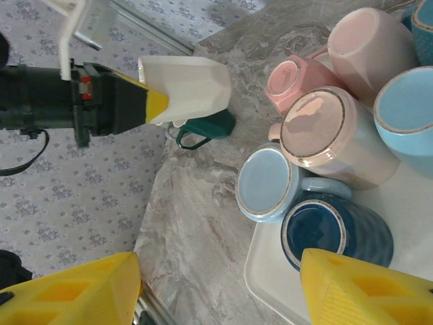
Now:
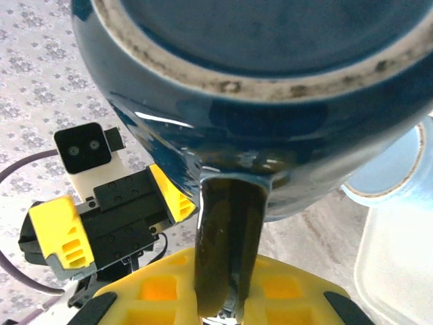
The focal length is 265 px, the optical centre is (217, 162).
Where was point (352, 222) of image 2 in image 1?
[245, 228]
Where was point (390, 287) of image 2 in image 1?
[267, 278]
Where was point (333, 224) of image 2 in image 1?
[232, 230]
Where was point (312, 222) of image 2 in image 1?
[215, 227]
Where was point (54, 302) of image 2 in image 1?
out of view
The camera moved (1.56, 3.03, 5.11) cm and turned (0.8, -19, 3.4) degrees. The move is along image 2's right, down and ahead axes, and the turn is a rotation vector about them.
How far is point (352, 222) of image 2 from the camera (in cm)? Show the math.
Same point in image 1: (245, 228)
Lens distortion: small
With the camera's turn undone = (245, 228) rotated by (-0.8, 19, -3.4) degrees = (346, 234)
Parallax in y = 234 − 222 = 12 px
Pixels from centre = 234 − 162 = 72 px
Depth = (focal length × move down − pixels from centre × move ahead) / parallax = (265 × 3.03 − 72 × 5.11) / 12 = (802.95 − 367.92) / 12 = 435.03 / 12 = 36.3 cm
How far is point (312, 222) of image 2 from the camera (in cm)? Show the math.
Same point in image 1: (215, 227)
Lens distortion: small
With the camera's turn undone = (215, 227) rotated by (-0.8, 19, -3.4) degrees = (310, 232)
Parallax in y = 232 − 222 = 10 px
Pixels from centre = 232 − 162 = 70 px
Depth = (focal length × move down − pixels from centre × move ahead) / parallax = (265 × 3.03 − 70 × 5.11) / 10 = (802.95 − 357.7) / 10 = 445.25 / 10 = 44.5 cm
